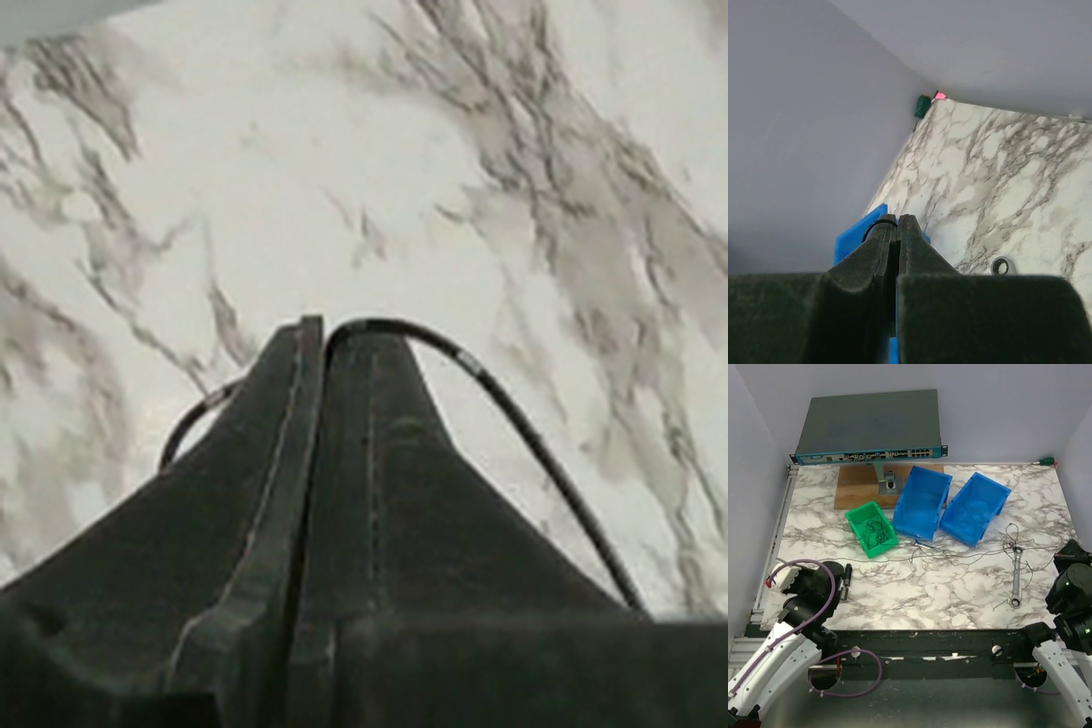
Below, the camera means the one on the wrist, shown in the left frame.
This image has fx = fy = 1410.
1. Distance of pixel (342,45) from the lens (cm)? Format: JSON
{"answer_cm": 40.2}
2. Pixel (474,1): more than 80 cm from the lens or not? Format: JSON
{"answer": false}
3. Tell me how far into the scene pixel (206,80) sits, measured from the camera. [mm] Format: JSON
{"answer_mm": 378}
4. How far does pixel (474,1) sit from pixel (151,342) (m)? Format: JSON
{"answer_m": 0.164}
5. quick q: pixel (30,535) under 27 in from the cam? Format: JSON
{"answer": true}
